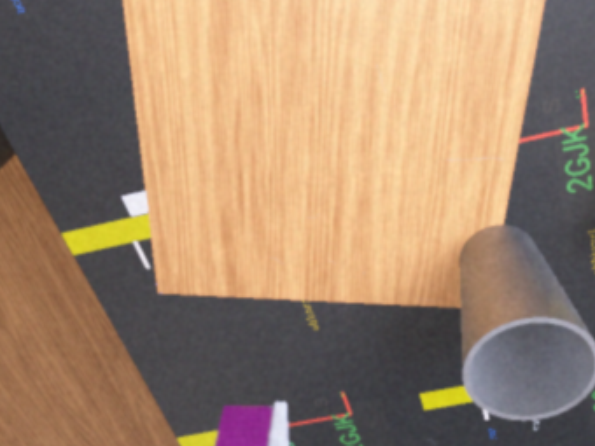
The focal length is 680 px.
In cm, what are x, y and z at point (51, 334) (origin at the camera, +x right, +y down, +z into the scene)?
(-45.1, 20.6, 131.7)

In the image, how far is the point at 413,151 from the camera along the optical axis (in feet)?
1.240

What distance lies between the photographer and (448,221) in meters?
0.399

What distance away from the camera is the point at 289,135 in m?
0.380

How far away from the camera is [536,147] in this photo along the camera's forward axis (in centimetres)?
37.0

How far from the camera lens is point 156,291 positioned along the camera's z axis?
17.53 inches

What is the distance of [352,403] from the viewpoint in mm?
483

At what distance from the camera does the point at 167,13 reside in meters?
0.351

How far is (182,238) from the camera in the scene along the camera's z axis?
422 mm

